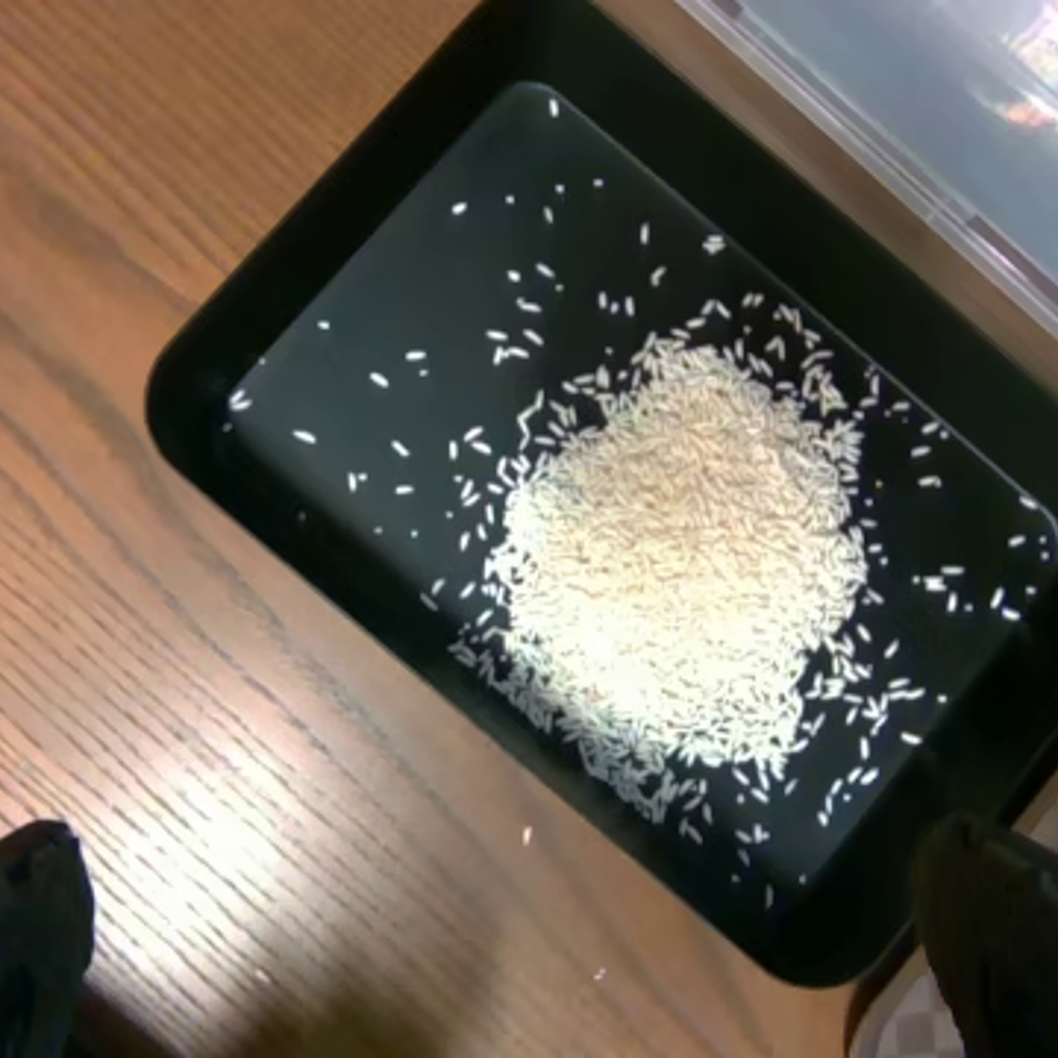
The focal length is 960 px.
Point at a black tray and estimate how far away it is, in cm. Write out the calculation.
Pixel: (539, 107)
Opposite edges: (323, 183), (1030, 786)
Apparent size = sqrt((1030 - 323)^2 + (786 - 183)^2) = 929 px
True size: about 28.4 cm
Distance from the camera = focal length * true size / apparent size = 960 * 28.4 / 929 = 29.3 cm
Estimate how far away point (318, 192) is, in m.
0.282
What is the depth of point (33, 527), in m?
0.305
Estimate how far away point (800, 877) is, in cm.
30.8
